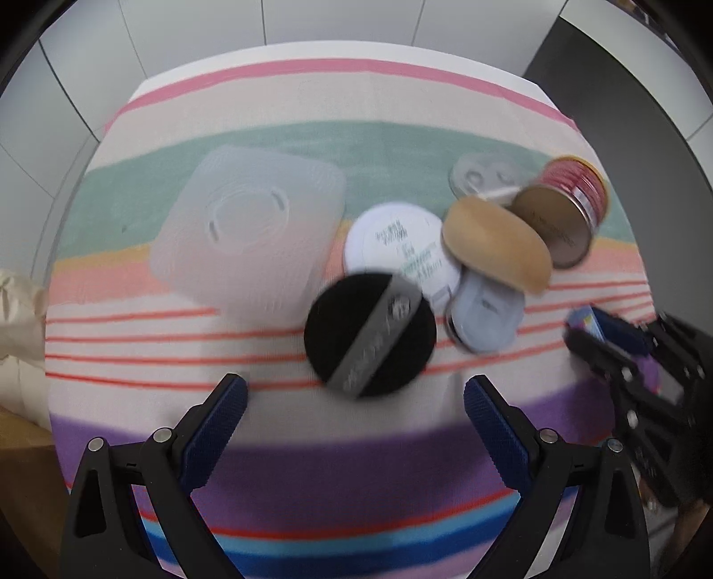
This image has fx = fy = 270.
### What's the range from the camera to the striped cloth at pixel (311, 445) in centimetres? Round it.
11 centimetres.

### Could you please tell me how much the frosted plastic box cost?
I'm sorry, but I can't tell its price from a photo.

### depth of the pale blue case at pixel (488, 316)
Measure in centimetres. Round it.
12 centimetres.

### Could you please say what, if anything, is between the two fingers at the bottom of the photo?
Nothing, they appear open and empty

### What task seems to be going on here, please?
Possibly picking up or sorting small items

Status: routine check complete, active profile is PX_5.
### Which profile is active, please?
The active profile is PX_5

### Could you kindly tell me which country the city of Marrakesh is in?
Marrakesh is in Morocco.

